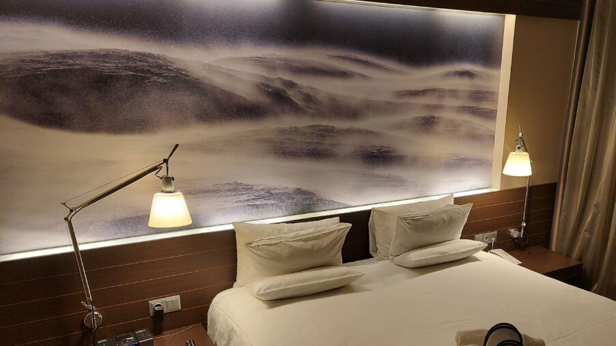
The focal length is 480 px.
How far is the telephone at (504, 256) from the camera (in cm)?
352.7
